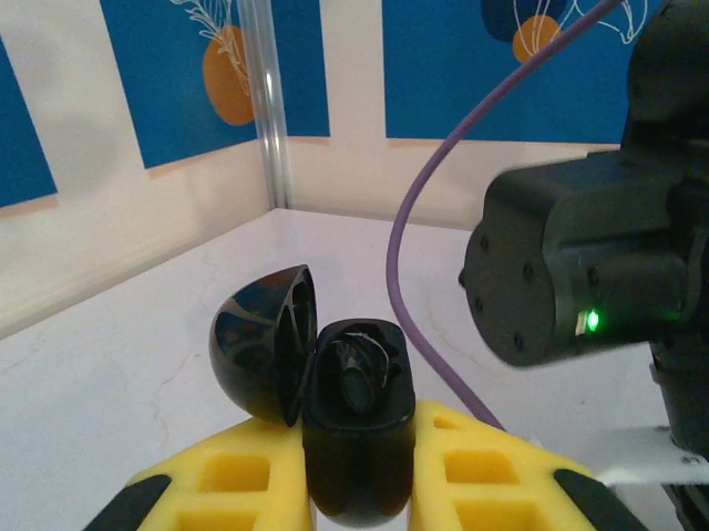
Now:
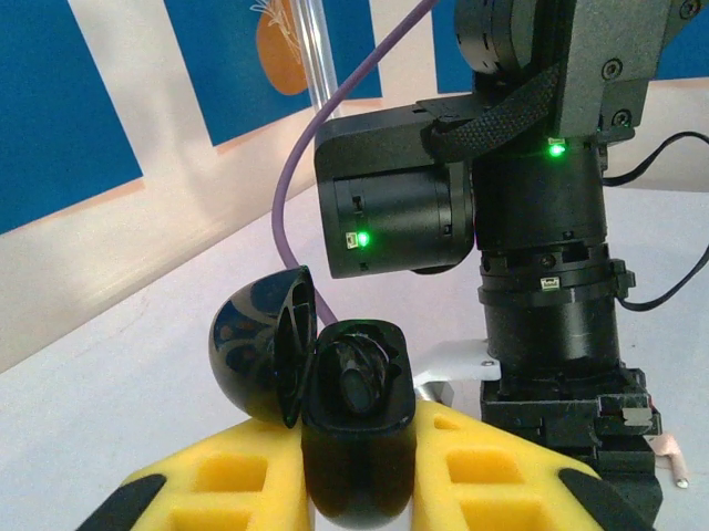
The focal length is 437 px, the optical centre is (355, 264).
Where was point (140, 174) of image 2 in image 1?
[54, 190]
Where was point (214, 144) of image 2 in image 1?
[146, 167]
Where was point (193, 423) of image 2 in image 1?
[80, 489]
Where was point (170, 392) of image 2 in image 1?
[56, 448]
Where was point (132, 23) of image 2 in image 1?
[62, 29]
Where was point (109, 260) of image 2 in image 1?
[3, 286]
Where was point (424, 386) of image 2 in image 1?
hidden
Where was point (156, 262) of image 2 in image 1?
[64, 291]
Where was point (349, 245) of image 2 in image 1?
moved
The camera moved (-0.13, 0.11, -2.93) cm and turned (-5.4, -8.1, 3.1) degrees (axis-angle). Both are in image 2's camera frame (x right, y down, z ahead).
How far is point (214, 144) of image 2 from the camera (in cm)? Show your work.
Same point in image 1: (146, 167)
Lens distortion: small
Corrected for the turn = (146, 167) rotated by (5.4, 8.1, -3.1) degrees = (208, 139)
Disparity in x = 208 − 214 = -6 px, too small to triangulate
Depth by eye ≈ 68.2 cm
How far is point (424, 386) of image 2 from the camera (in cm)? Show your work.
Same point in image 1: hidden, so can't triangulate
Depth by eye ≈ 20.9 cm
